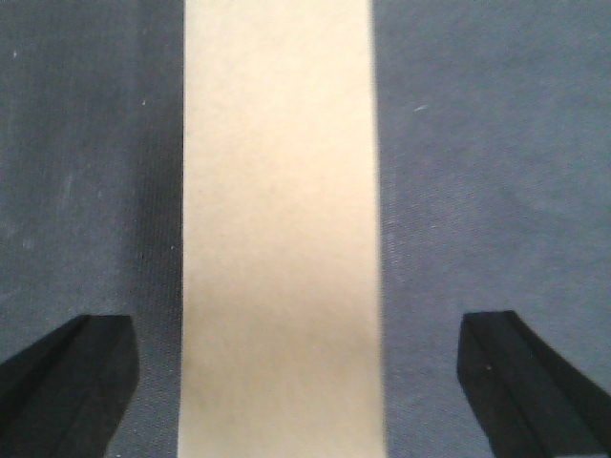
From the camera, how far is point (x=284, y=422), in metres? Somewhere near 0.128 metres.
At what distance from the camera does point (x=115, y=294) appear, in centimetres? 28.2 centimetres.
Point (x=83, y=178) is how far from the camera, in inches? It's about 11.3 inches away.
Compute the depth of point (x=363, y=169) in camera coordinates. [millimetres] Estimated at 143 millimetres.
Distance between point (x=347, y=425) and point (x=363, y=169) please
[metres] roughly 0.073 metres
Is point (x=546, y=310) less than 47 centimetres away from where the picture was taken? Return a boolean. True
